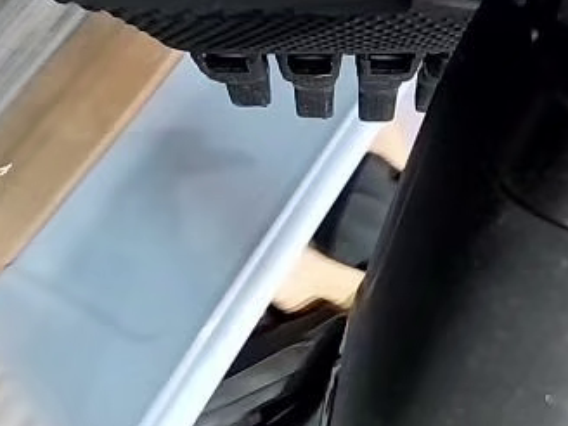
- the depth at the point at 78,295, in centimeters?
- 43.4 centimeters.
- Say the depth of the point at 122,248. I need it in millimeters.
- 437 millimeters.
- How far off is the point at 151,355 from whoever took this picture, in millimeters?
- 371 millimeters.
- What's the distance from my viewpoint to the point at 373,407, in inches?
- 3.0 inches.
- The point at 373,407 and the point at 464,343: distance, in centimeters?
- 2.0 centimeters.
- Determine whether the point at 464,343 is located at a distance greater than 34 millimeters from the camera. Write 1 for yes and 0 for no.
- 1
